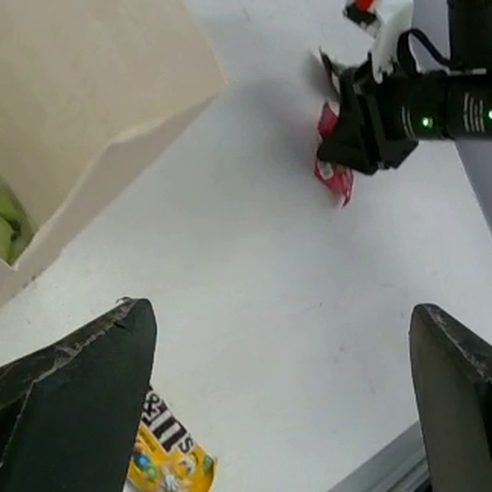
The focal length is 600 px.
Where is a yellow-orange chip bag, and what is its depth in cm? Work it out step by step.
Position in the image: (171, 469)
Edges: (136, 485), (193, 437)
Apparent size = √((193 − 136)² + (485 − 437)²) = 75 px
Physical size ≈ 5.0 cm
Depth = focal length × physical size ÷ apparent size = 600 × 5.0 ÷ 75 = 40.0 cm
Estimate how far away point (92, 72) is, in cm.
28.1
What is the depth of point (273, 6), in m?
0.666
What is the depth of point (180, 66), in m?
0.243
